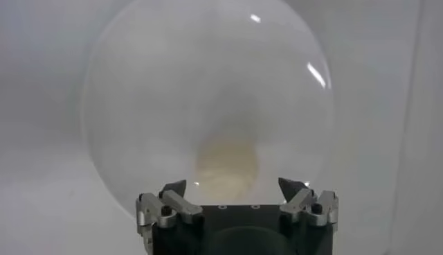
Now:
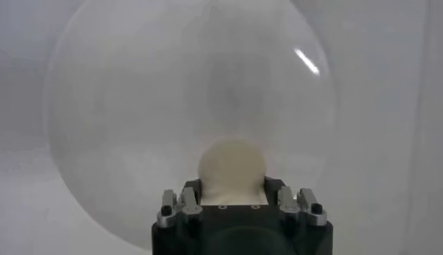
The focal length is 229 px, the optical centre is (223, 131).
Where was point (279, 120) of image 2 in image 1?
[280, 123]
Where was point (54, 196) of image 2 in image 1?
[80, 177]
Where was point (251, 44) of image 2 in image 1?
[260, 56]
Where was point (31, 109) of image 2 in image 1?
[68, 99]
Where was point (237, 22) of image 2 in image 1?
[249, 37]
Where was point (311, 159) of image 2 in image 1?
[304, 158]
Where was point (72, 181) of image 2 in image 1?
[100, 164]
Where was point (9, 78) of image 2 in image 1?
[52, 71]
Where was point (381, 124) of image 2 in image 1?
[365, 132]
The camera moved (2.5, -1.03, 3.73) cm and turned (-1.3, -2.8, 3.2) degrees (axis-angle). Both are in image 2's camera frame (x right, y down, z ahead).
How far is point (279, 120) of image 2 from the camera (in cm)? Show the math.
Match in image 1: (280, 123)
Lens distortion: small
Without the rotation = (280, 123) rotated by (1.3, 2.8, -3.2) degrees = (291, 114)
Shift in x = 291 - 279 = 12 px
Pixels from centre = 291 - 223 = 68 px
Depth = (focal length * move right - pixels from centre * move ahead) / shift = (229 * 2.5 - 68 * 3.73) / 12 = (572.5 - 253.64) / 12 = 318.86 / 12 = 26.6 cm
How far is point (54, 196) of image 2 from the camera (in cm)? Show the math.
Match in image 1: (80, 177)
Lens distortion: small
Without the rotation = (80, 177) rotated by (1.3, 2.8, -3.2) degrees = (98, 178)
Shift in x = 98 - 54 = 44 px
Pixels from centre = 98 - 223 = -125 px
Depth = (focal length * move right - pixels from centre * move ahead) / shift = (229 * 2.5 - (-125) * 3.73) / 44 = (572.5 - (-466.25)) / 44 = 1038.75 / 44 = 23.6 cm
